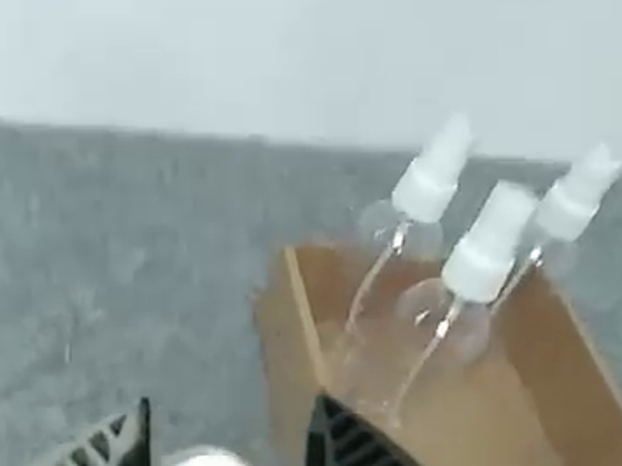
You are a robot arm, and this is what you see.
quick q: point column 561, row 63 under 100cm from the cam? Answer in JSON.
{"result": true}
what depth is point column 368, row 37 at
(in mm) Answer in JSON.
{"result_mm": 556}
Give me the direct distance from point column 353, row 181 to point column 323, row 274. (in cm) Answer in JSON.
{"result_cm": 15.4}
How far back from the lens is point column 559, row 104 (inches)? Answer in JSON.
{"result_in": 25.3}
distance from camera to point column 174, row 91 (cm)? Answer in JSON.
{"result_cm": 53.9}
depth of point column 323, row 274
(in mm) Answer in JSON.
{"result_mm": 431}
